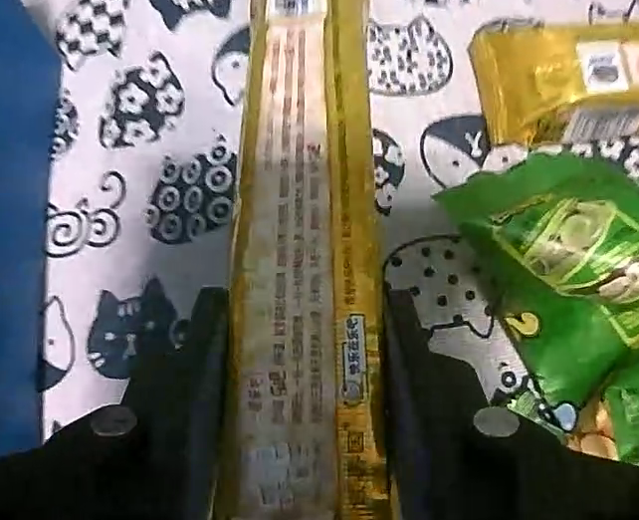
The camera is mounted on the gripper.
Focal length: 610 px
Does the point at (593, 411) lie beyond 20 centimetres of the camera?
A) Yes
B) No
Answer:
B
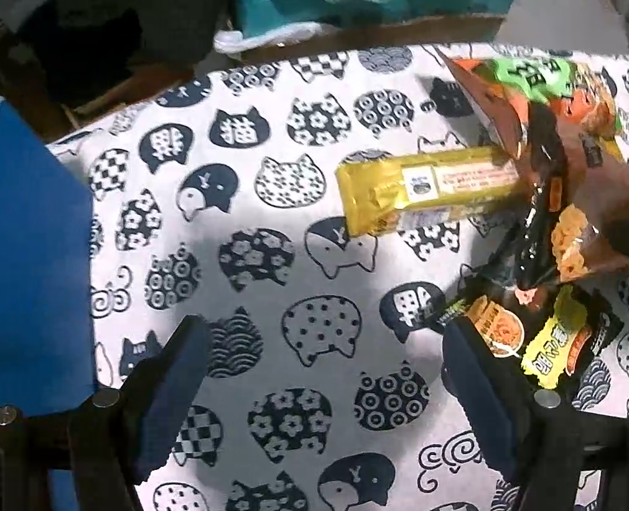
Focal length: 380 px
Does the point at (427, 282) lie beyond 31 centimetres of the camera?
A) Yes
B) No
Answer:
B
